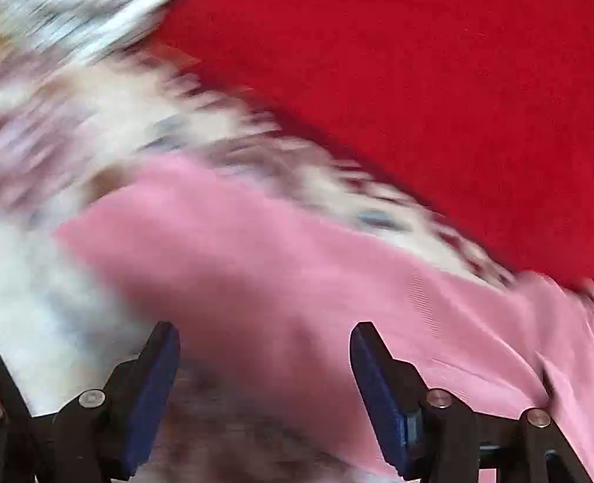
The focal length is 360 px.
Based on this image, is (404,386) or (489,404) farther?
(489,404)

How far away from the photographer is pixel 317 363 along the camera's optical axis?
7.45 inches

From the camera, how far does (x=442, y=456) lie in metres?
0.059

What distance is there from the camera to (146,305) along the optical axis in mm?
179

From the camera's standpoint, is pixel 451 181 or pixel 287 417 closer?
pixel 287 417

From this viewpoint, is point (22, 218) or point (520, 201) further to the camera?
point (520, 201)

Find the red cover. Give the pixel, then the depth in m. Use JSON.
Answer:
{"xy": [468, 68], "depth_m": 0.399}

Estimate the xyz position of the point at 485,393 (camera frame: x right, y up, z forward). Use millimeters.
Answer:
(130, -101, 204)

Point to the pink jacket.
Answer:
(293, 279)

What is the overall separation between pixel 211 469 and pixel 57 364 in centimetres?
9.1

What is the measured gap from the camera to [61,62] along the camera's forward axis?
0.301m

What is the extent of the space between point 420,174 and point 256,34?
279 mm

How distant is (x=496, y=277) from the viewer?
1.105ft

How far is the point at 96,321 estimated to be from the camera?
0.163m

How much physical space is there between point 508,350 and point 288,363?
16.9 centimetres

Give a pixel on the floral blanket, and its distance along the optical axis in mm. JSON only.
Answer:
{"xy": [17, 162], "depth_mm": 201}

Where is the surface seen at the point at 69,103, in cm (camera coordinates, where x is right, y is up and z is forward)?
(-20.6, 12.7, 26.4)

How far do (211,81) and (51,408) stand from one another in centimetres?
37.9

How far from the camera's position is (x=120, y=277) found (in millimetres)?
181

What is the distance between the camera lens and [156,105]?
1.021ft
